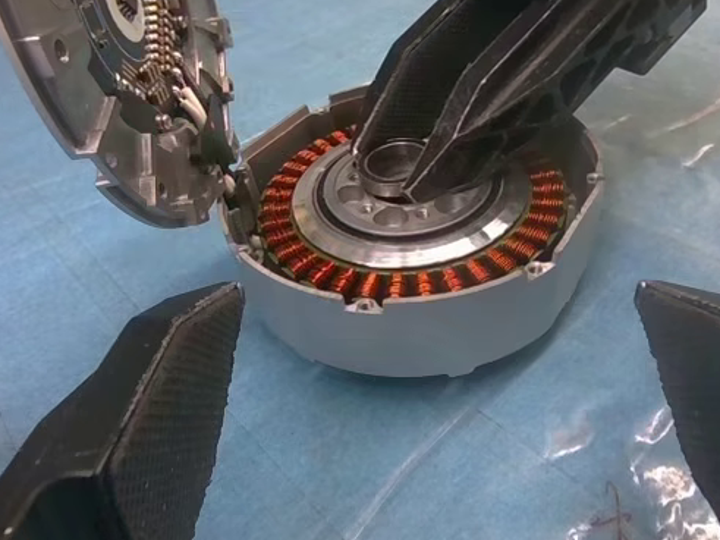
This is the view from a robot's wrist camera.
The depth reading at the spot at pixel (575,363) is 5.3 inches.
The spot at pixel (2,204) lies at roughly 8.8 inches from the camera.
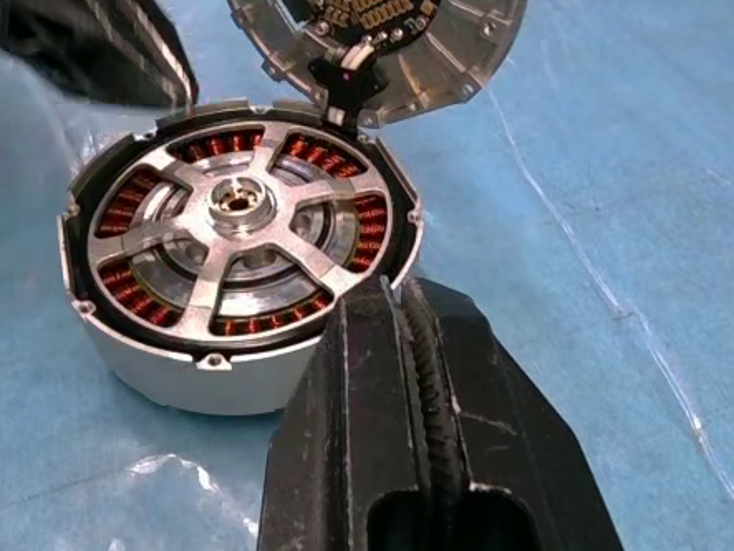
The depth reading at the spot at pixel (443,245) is 8.4 inches.
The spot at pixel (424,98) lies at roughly 7.1 inches from the camera.
